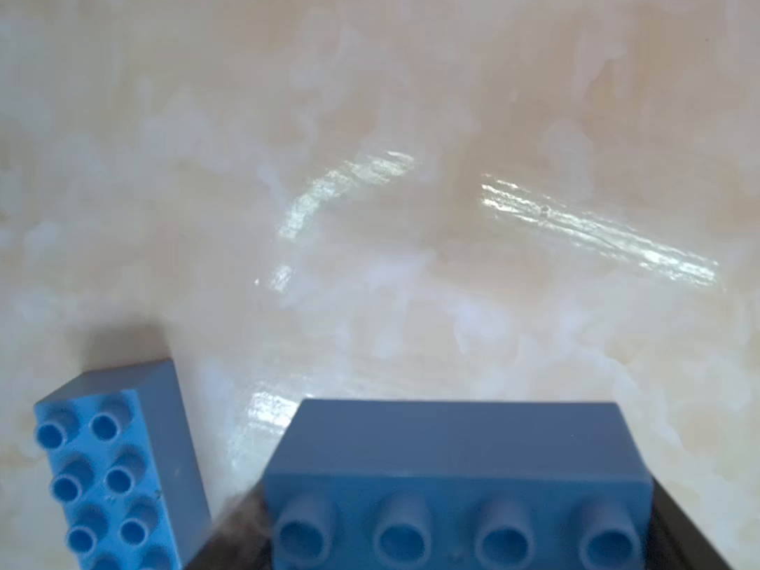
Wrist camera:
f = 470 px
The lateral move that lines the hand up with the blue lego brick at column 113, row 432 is 10 centimetres to the left.
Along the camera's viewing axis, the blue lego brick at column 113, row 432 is 14 centimetres out.
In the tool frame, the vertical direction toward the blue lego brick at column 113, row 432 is down.
